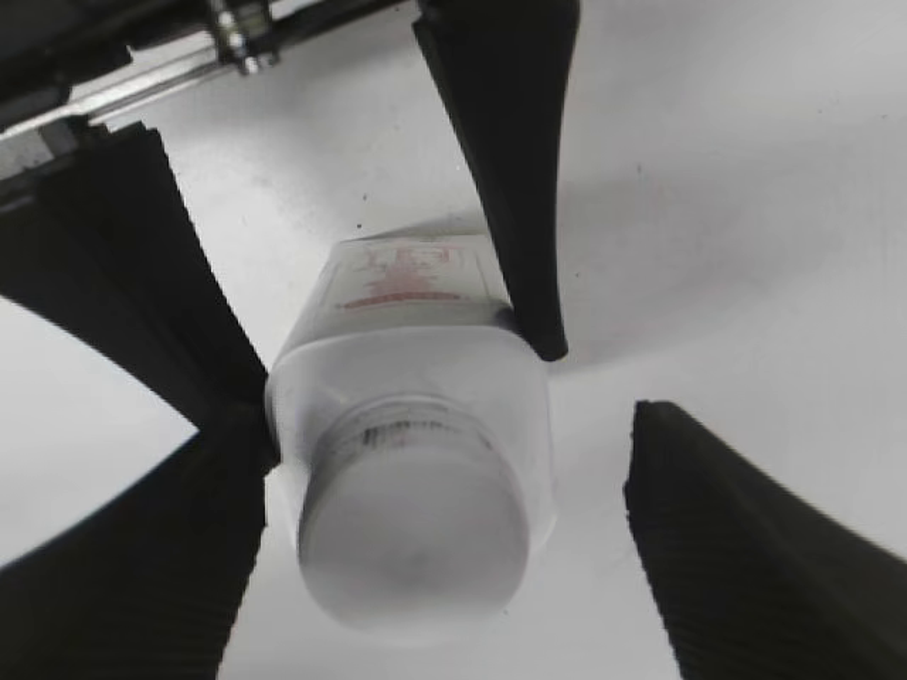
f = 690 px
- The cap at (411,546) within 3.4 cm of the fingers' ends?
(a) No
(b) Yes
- b
